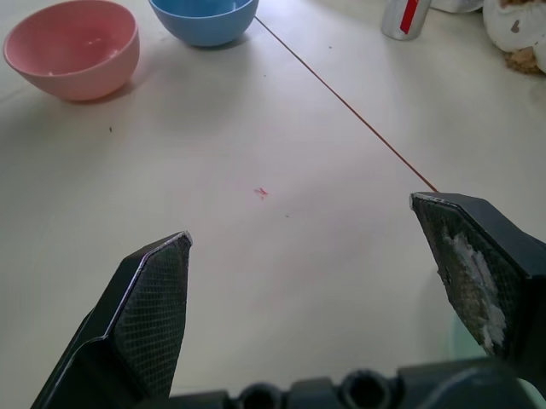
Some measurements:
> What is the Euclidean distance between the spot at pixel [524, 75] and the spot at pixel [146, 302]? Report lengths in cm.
48.1 centimetres
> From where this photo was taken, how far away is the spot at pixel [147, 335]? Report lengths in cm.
7.0 centimetres
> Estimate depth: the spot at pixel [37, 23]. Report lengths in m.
0.350 metres
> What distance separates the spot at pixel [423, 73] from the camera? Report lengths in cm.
38.7 centimetres
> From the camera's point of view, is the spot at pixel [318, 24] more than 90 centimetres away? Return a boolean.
false
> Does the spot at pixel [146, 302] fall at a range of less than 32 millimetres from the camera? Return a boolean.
false
